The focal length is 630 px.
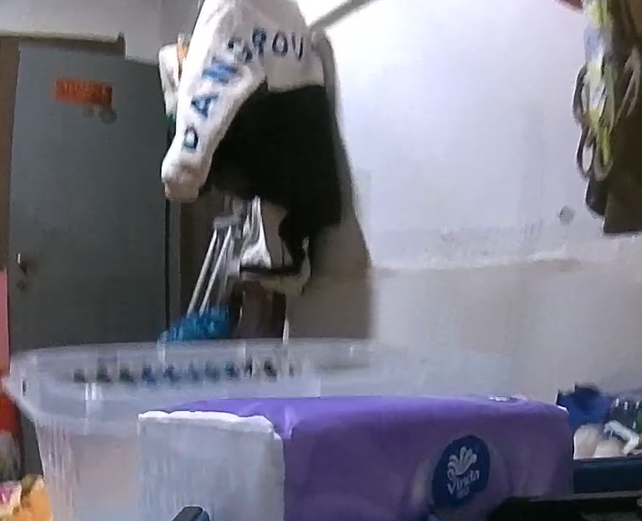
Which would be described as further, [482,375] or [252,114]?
[252,114]

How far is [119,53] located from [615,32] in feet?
9.02

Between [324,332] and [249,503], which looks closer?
[249,503]

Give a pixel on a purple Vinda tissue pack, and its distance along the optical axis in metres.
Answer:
(383,504), 0.145 metres

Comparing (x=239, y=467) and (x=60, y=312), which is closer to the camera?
(x=239, y=467)

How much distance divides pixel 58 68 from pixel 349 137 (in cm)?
172.1

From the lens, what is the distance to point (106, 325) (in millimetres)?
2701

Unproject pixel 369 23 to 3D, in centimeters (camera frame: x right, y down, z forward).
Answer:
(12.4, -61.9, 153.5)

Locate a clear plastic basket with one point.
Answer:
(166, 387)

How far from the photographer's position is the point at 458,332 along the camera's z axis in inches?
48.78

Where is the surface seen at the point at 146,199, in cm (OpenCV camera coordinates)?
(-80.6, -30.2, 283.9)

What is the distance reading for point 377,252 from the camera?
4.874ft

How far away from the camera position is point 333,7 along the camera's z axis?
168.5 centimetres

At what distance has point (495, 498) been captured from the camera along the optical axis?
0.17m

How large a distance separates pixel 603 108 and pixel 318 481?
0.66 meters

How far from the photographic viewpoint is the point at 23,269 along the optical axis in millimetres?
2498

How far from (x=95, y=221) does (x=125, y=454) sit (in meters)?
2.64

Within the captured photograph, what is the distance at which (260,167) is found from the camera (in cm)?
145.7

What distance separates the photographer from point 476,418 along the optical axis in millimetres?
172
